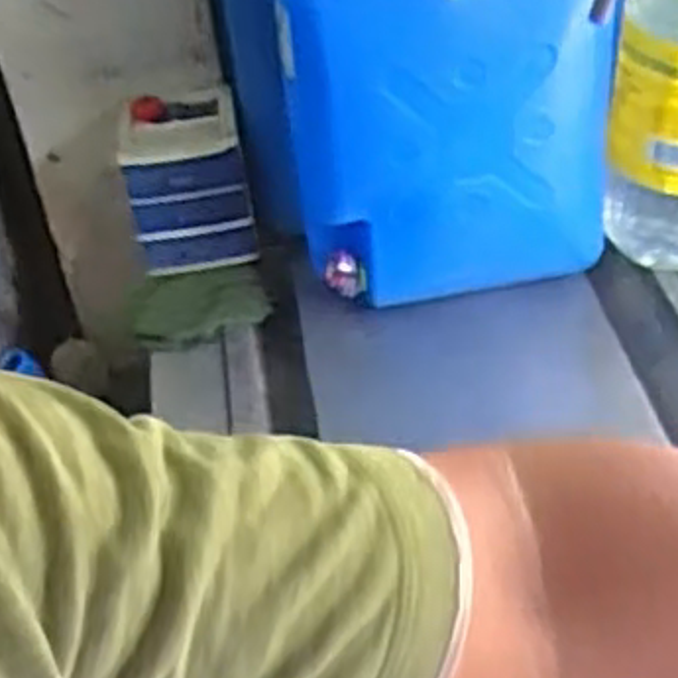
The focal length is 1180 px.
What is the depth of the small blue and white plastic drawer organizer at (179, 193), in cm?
139.8
